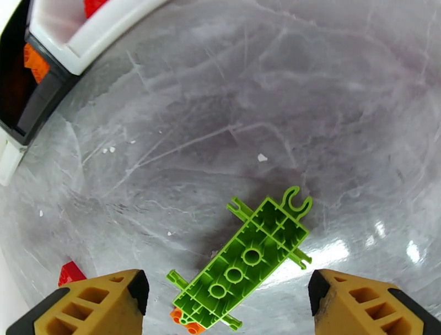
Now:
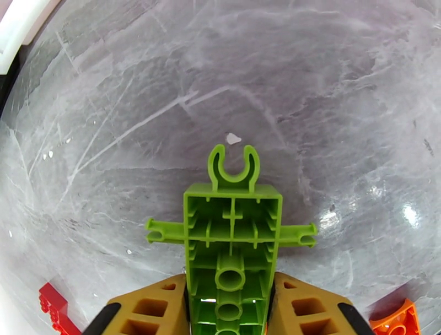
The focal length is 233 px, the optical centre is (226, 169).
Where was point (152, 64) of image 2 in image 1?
[212, 99]
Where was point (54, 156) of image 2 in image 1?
[115, 152]
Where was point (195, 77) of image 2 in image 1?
[241, 114]
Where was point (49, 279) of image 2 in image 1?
[75, 258]
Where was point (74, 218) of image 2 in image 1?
[123, 203]
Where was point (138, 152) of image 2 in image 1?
[193, 159]
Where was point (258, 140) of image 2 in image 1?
[278, 160]
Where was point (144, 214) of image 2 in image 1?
[189, 204]
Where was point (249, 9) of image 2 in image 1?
[282, 70]
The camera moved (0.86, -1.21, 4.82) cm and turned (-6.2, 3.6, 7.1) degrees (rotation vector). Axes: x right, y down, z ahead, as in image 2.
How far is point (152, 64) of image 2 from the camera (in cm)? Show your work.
Same point in image 1: (212, 99)
Lens distortion: too large to triangulate
Depth by eye ≈ 9.2 cm
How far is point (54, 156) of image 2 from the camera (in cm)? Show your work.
Same point in image 1: (115, 152)
Lens distortion: too large to triangulate
Depth by eye ≈ 11.7 cm
